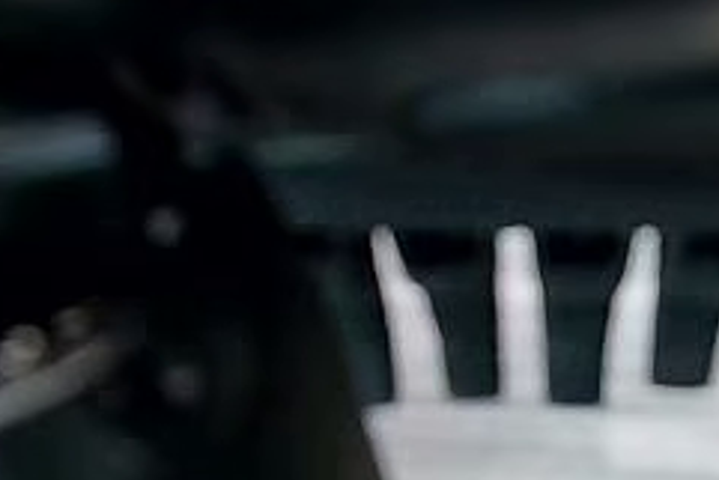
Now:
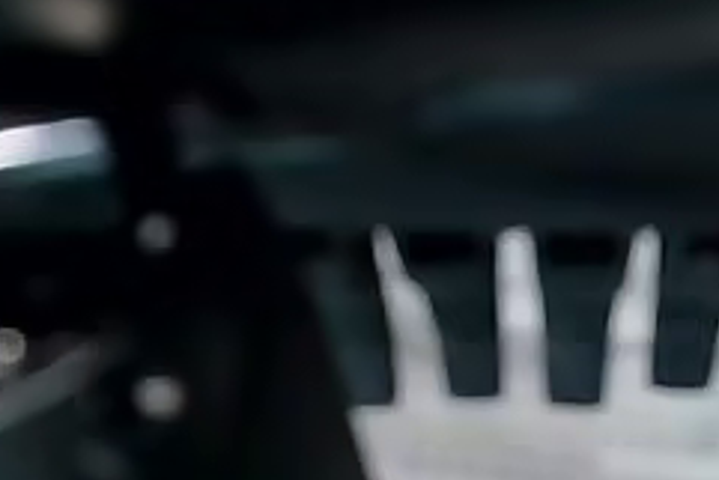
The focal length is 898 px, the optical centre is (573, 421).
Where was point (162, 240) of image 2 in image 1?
on the gripper
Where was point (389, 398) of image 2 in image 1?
on the gripper
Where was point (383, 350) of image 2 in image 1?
on the gripper
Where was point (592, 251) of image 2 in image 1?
on the gripper
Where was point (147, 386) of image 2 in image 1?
on the gripper
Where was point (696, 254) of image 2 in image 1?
on the gripper
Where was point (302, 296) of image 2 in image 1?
on the gripper
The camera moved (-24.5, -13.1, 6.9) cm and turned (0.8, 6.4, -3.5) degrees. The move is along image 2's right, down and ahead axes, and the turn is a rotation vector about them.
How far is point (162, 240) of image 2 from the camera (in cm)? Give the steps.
In image 1: it moves with the camera, so can't triangulate
Depth by eye ≈ 5.7 cm
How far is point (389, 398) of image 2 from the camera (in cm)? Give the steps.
In image 1: it moves with the camera, so can't triangulate
Depth by eye ≈ 12.4 cm
